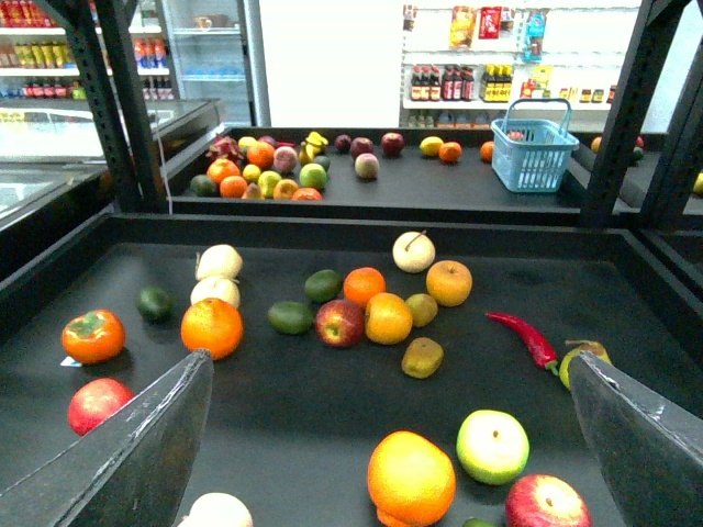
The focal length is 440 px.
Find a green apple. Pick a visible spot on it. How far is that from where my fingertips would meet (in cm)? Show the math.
Where the fingertips would meet: at (385, 367), depth ≈ 10.0 cm
Green apple: at (491, 439), depth ≈ 50.7 cm
Forward = object depth - fingertip depth = 50.7 - 10.0 = 40.7 cm
Right of the fingertips ≈ 15.6 cm
Down from the fingertips ≈ 17.7 cm
Total distance = sqrt(forward^2 + right^2 + down^2) = sqrt(40.7^2 + 15.6^2 + 17.7^2) = 47.0 cm
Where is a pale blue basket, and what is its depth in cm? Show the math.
Position in the image: (531, 164)
Edge pixels: (494, 146), (578, 146)
Size in the image = 578 - 494 = 84 px
Actual size ≈ 27.1 cm
Distance = focal length * actual size / size in the image = 440 * 27.1 / 84 = 142.0 cm
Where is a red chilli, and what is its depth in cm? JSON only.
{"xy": [538, 345], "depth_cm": 70.4}
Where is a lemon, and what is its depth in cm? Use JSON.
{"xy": [431, 145], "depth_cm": 175.7}
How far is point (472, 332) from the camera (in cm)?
77.3
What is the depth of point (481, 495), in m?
0.514
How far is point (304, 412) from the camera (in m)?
0.624
